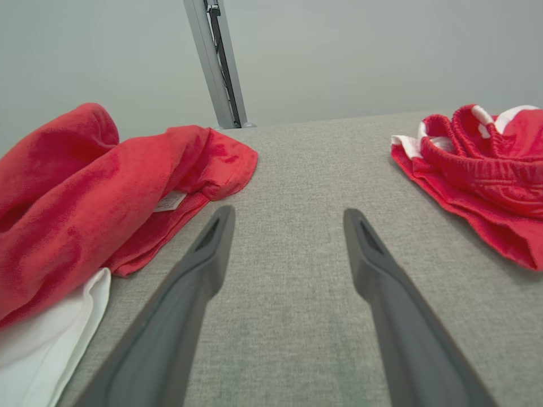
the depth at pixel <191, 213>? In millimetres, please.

Roughly 219mm from the viewpoint.

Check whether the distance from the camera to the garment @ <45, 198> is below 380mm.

yes

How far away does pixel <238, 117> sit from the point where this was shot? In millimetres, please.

Somewhere near 660mm.

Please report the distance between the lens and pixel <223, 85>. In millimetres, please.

Roughly 617mm from the viewpoint.

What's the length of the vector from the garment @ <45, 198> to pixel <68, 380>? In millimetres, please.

It comes to 95mm.

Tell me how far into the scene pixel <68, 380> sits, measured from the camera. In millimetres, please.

Maybe 138mm.

